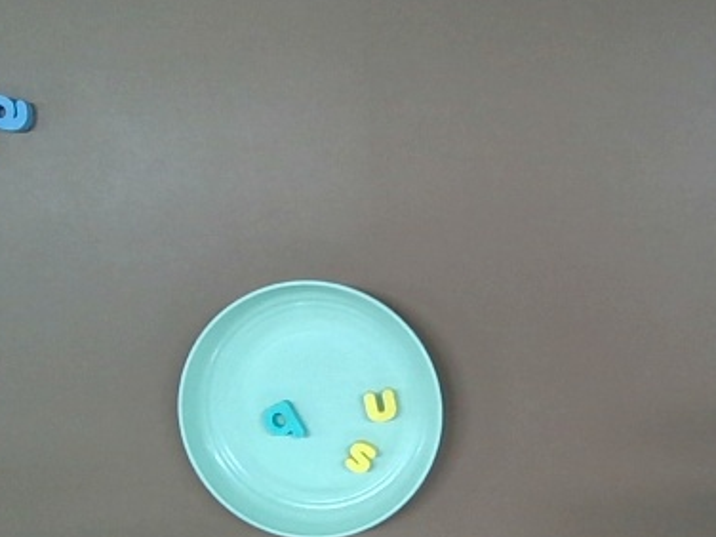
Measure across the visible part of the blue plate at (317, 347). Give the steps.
Real span ≈ 19.8 cm
Edges: (179, 410), (442, 410)
Span in pixels = 442 - 179 = 263 px
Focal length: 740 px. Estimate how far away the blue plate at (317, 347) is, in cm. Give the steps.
Distance = focal length * real span / span in pixels = 740 * 19.8 / 263 = 55.7 cm
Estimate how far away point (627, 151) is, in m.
0.55
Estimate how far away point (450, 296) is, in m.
0.56
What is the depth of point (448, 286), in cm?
56.1
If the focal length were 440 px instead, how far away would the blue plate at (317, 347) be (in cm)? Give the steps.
Distance = focal length * real span / span in pixels = 440 * 19.8 / 263 = 33.1 cm
